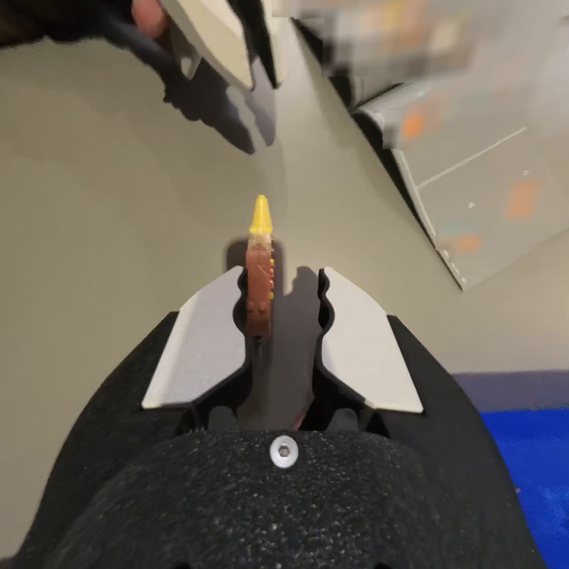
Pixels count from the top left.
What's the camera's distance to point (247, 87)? 0.127 meters
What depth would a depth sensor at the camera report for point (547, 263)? 0.205 meters
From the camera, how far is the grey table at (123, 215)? 0.203 meters
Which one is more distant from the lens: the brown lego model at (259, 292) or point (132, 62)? point (132, 62)
